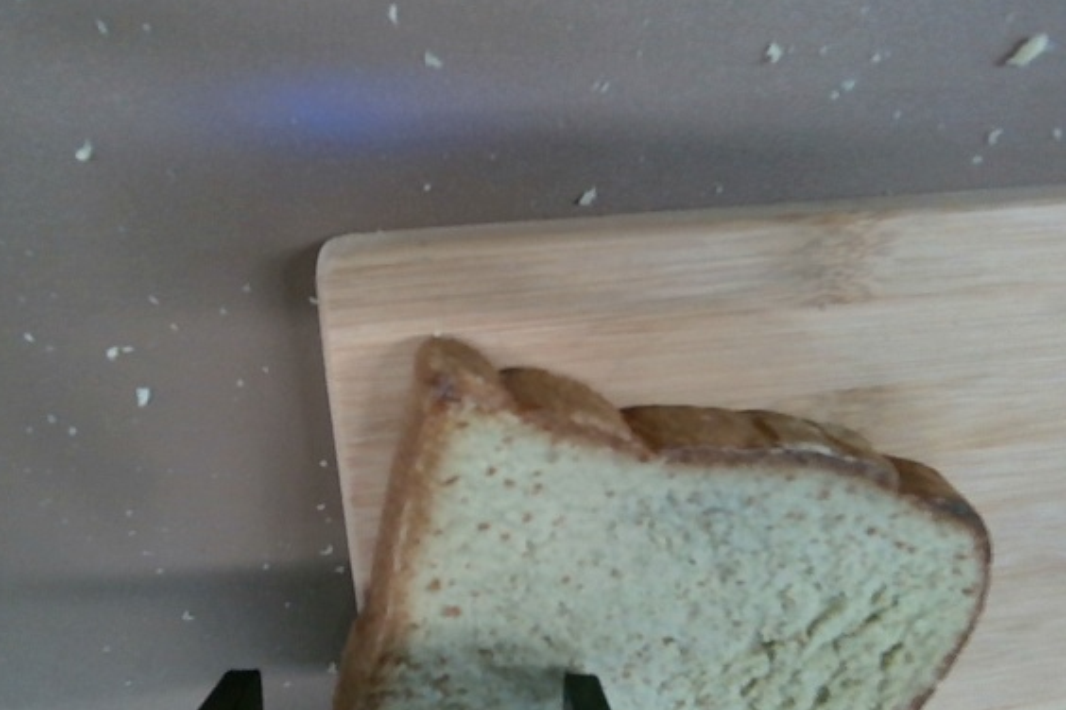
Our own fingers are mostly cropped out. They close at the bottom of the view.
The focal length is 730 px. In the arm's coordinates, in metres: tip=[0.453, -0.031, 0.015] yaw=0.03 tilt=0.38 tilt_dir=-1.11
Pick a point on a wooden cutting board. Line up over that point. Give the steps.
Wooden cutting board: pixel (705, 308)
Going straight down, the gripper lands at: (417, 707)
Error right in the picture ≈ 0.060 m
Error up in the picture ≈ 0.086 m
Picture right, in the arm's axes = (cos(yaw), sin(yaw)) = (cos(0.03), sin(0.03)) = (1.000, 0.030)
Picture up, in the arm's axes = (-sin(yaw), cos(yaw)) = (-0.030, 1.000)
Move = error right * picture right + error up * picture up = 0.060 * (1.000, 0.030) + 0.086 * (-0.030, 1.000) = (0.057, 0.088) m
Goal = tip + move = (0.453, -0.031) + (0.057, 0.088) = (0.510, 0.057) m
Distance to move = sqrt(0.057^2 + 0.088^2) = 0.105 m
Already lined up (within 0.02 m)? 0.105 >= 0.02, so no
